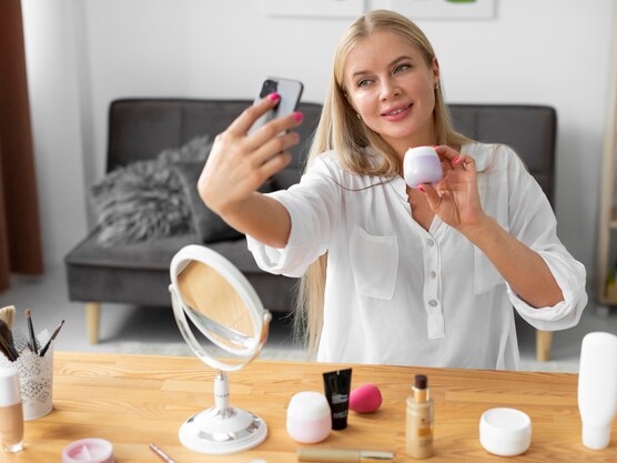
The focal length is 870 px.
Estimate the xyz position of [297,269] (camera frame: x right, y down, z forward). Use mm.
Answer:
(-19, 67, 1550)

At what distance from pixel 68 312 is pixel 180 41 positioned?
1357 mm

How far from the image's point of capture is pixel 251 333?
4.20 ft

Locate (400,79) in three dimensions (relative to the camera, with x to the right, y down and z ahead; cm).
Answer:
(17, -28, 161)

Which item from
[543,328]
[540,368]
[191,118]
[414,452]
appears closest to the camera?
[414,452]

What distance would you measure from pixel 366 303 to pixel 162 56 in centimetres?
274

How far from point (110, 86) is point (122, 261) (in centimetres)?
121

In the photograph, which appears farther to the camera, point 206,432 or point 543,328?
point 543,328

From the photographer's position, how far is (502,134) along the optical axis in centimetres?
366

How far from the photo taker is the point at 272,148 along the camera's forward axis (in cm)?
120

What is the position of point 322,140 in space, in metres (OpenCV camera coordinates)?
(0.03, -0.19, 1.78)

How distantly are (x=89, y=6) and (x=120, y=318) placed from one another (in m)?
1.50

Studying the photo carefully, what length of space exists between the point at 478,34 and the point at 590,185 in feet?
2.87

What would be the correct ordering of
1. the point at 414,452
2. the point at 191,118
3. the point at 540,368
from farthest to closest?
the point at 191,118
the point at 540,368
the point at 414,452

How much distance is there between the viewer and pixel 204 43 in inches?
161

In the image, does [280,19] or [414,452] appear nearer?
[414,452]

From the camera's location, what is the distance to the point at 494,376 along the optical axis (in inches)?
59.0

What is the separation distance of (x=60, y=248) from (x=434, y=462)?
3.45 metres

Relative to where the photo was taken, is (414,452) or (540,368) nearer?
(414,452)

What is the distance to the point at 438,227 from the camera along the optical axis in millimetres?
1672

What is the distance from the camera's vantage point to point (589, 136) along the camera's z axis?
3.96 metres

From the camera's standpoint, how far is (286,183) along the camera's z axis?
3731 millimetres

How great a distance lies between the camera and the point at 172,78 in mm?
4155
